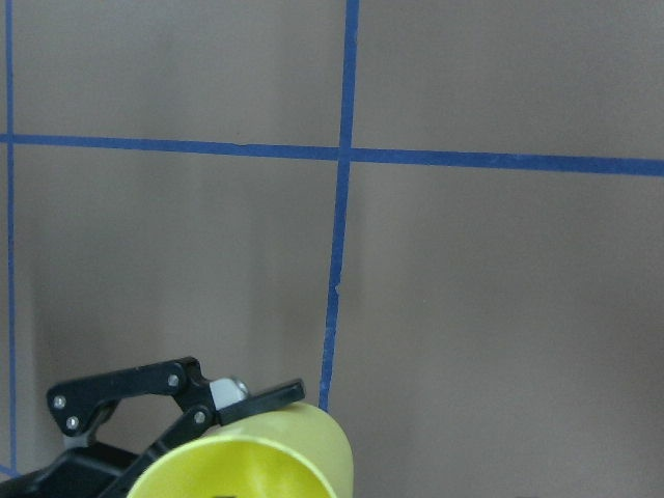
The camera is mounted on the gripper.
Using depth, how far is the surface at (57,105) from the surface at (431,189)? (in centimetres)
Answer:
39.7
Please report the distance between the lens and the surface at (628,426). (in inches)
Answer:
11.9
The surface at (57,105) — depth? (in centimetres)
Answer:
49.1
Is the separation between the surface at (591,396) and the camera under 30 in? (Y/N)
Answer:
Y
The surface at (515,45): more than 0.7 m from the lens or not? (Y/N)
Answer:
N
